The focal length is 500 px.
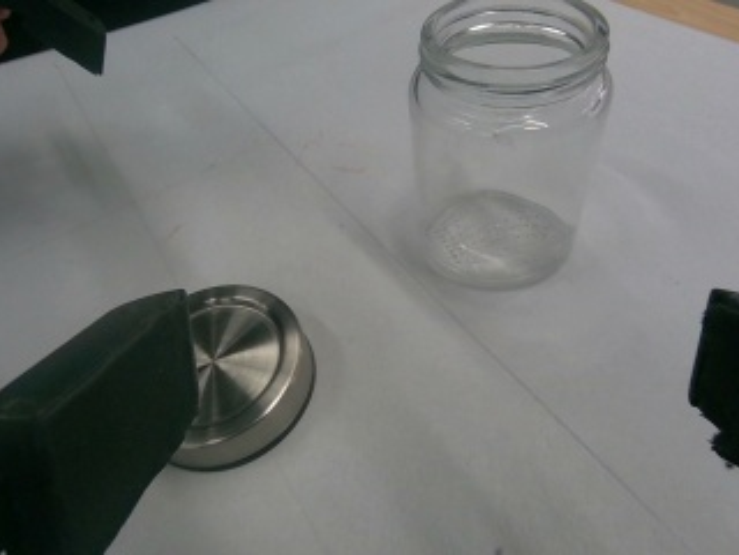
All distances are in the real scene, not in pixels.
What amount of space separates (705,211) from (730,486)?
0.136 metres

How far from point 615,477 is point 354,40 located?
1.145 feet

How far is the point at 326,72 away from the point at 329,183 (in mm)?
124

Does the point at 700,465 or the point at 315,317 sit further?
the point at 315,317

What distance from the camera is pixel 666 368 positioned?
18.8 centimetres

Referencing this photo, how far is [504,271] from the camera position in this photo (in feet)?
0.716

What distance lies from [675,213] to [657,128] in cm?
7.3

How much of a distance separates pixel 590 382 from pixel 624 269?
0.062 metres

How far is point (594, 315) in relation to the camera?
0.207 meters

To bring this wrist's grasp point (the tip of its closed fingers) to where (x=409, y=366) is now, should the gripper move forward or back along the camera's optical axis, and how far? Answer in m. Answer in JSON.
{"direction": "forward", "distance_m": 0.092}

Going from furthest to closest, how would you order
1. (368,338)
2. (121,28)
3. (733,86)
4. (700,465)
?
(121,28), (733,86), (368,338), (700,465)

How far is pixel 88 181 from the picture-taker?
1.008 ft

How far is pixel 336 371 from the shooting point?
0.206 meters

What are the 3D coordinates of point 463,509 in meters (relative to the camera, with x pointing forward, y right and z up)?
(0.166, 0.031, -0.078)

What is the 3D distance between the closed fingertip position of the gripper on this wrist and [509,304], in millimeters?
115

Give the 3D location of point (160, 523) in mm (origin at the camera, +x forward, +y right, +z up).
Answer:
(176, -72, -85)

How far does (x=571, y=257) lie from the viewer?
228 mm

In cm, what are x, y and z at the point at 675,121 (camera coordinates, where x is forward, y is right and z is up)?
(28.4, 18.0, 9.2)

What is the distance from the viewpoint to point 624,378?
0.617 feet

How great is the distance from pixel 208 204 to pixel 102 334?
220mm

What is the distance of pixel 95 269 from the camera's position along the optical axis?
26.0 centimetres

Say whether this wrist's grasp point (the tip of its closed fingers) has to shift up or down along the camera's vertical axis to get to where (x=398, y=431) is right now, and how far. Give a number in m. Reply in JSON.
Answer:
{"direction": "down", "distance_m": 0.051}

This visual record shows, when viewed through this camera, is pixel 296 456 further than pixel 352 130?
No

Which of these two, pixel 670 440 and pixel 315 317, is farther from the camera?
pixel 315 317

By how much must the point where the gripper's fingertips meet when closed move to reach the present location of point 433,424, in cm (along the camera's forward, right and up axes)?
(7.5, 0.9, -4.8)

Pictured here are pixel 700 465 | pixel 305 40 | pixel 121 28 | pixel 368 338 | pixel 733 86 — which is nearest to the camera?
pixel 700 465

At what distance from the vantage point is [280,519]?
17.2cm
